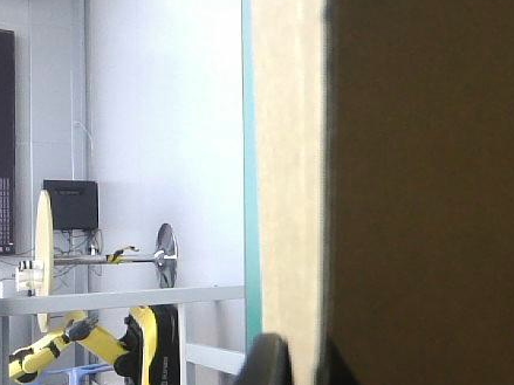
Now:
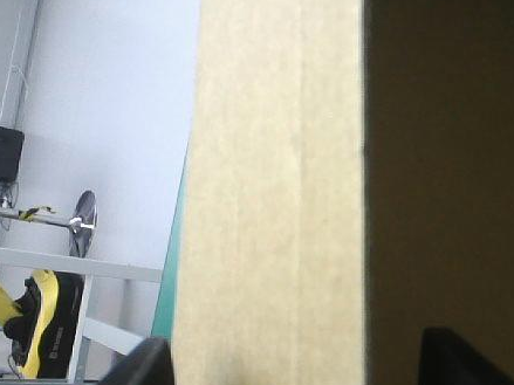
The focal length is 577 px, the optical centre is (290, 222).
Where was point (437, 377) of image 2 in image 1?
on the gripper
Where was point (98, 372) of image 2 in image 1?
out of view
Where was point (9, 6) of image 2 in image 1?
[60, 67]
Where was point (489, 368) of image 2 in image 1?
on the gripper
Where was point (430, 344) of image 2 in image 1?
on the gripper
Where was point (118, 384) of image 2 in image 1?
on the gripper
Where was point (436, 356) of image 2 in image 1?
on the gripper
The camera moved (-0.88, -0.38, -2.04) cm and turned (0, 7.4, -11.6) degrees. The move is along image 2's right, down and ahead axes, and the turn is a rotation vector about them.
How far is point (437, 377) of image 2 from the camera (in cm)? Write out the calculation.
Match in image 1: it moves with the camera, so can't triangulate
Estimated depth ~ 10.5 cm
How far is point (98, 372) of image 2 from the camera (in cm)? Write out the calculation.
Match in image 1: out of view, so can't triangulate
Estimated depth ~ 277.0 cm
